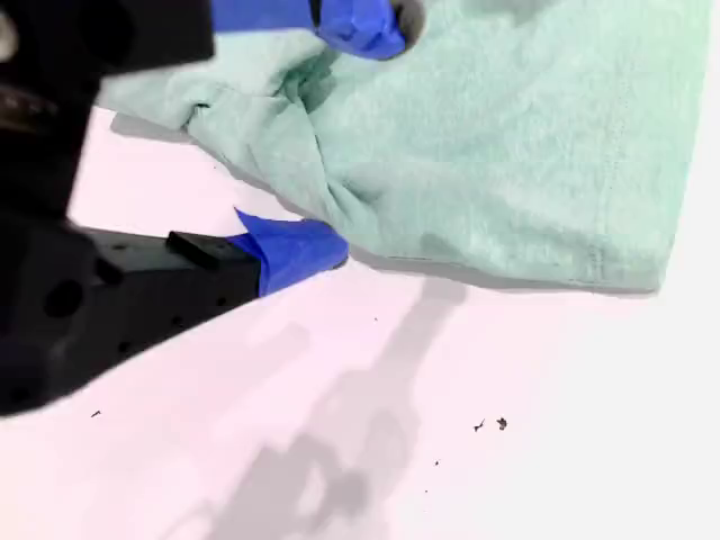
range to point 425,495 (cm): 15.0
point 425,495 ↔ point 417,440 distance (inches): 0.7
